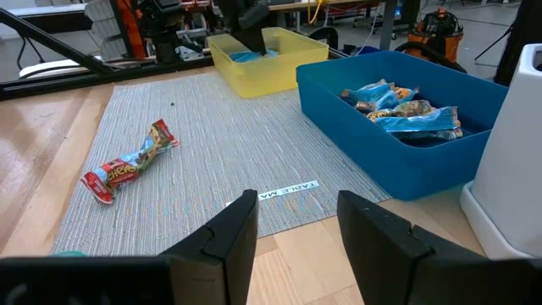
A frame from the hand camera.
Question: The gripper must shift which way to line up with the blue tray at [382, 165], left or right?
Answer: Right, no doubt.

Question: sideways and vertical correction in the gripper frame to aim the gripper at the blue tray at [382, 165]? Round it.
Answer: Shift 10 cm right and 5 cm down.

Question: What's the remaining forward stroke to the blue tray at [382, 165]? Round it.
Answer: 16 cm ahead.

